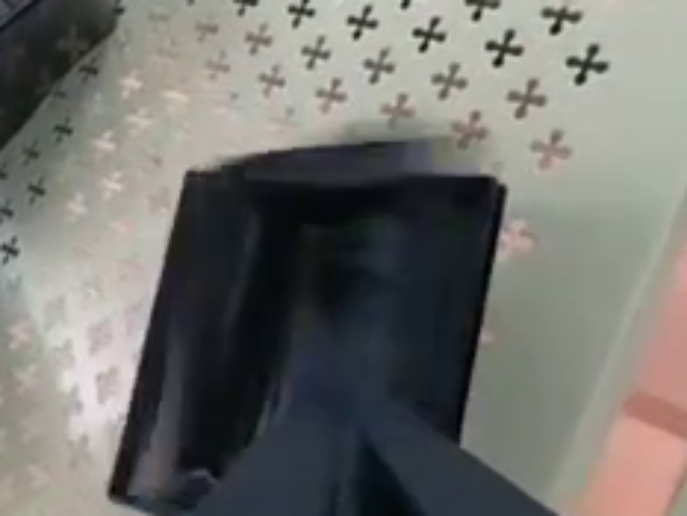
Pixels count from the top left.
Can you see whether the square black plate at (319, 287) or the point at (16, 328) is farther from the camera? The point at (16, 328).
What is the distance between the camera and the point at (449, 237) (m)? Approx. 0.144 m.
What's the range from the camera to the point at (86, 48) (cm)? Approx. 22.3 cm.
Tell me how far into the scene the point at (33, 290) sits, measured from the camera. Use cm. Approx. 21.3 cm.
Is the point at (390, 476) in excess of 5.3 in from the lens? No.
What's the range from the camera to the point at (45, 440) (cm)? Approx. 19.7 cm.
